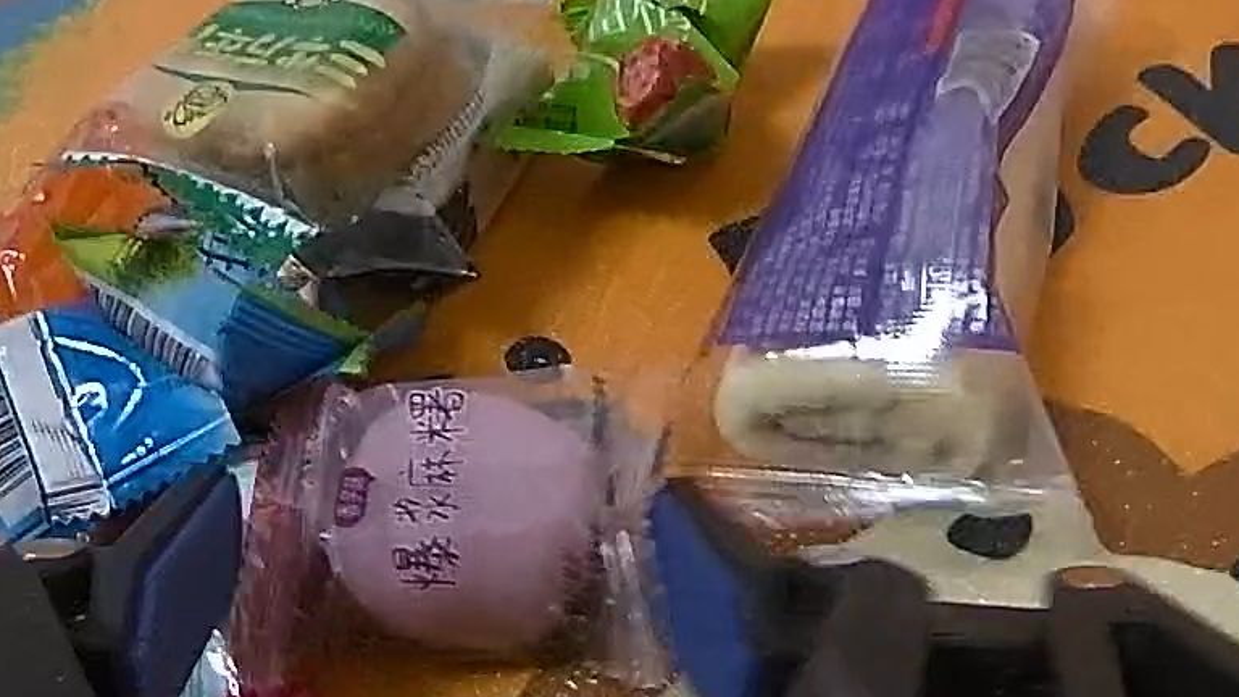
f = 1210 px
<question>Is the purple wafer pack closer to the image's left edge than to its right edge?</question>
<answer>no</answer>
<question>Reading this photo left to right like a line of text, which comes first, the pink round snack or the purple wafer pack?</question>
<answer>the pink round snack</answer>
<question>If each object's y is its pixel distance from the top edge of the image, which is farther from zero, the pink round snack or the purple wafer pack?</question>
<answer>the pink round snack</answer>
